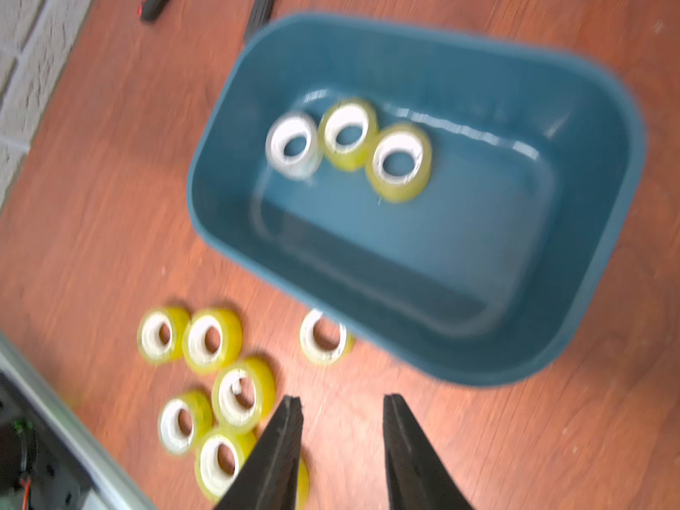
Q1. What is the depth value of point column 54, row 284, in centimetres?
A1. That's 33.8 cm.

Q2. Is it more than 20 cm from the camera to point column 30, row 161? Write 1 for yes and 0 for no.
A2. 1

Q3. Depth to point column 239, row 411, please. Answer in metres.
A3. That's 0.234 m.

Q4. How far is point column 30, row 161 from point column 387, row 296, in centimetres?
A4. Roughly 49.5 cm.

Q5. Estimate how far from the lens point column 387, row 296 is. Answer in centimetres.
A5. It's about 21.3 cm away.

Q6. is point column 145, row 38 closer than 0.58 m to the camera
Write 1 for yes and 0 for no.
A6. 1

